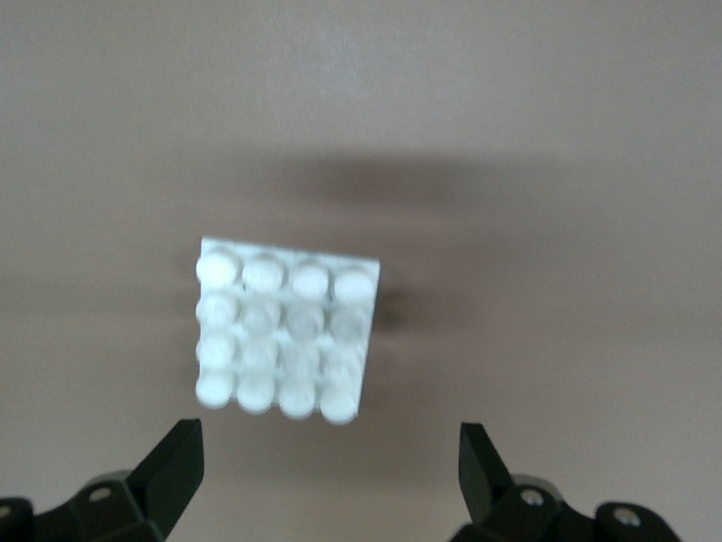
Q1. Tell me which of point (204, 517) and point (82, 43) is more distant from the lens. Reply in plain English.
A1. I'd go with point (204, 517).

Q2. what depth is point (692, 459) at
Reply in plain English.
A2. Point (692, 459) sits about 36.8 cm away.

Q3. what's the real distance point (684, 296) to point (692, 459)
Reply in plain English.
A3. Roughly 15.4 cm.

